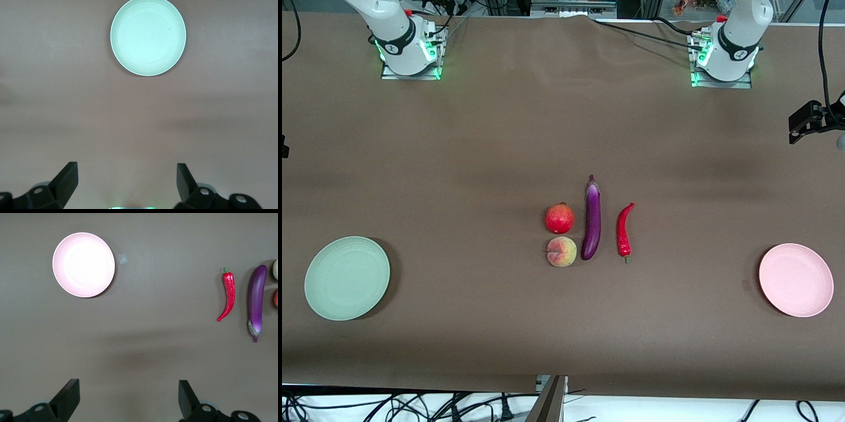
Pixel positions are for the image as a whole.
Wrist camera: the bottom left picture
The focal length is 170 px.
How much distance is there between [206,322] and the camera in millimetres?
569

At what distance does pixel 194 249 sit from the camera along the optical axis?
21.04 inches

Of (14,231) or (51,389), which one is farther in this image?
(51,389)

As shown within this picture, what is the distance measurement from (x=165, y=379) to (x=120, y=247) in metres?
0.477

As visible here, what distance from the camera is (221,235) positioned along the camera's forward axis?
1.729ft

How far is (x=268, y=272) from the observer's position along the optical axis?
0.546 metres

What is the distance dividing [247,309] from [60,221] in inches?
26.53

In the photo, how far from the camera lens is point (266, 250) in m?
0.532

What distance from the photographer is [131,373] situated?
0.599m

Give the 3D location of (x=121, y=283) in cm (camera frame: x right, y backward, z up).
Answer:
(-6.1, -55.4, 11.7)

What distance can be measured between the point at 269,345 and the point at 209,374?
22.6 cm

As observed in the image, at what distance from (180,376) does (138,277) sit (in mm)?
376

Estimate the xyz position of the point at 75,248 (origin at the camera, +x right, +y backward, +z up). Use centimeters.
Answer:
(-20.6, -53.4, 22.6)

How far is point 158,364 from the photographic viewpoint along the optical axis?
0.592 meters

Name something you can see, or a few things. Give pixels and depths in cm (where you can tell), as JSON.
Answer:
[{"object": "purple eggplant", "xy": [255, 302], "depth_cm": 52.9}, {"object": "red chili pepper", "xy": [228, 293], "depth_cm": 54.1}, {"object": "small clear scrap", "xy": [123, 258]}, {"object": "pale pink plate", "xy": [83, 264], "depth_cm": 54.1}]

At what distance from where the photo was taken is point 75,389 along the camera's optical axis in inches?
5.56

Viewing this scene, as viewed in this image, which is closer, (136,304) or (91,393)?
(136,304)
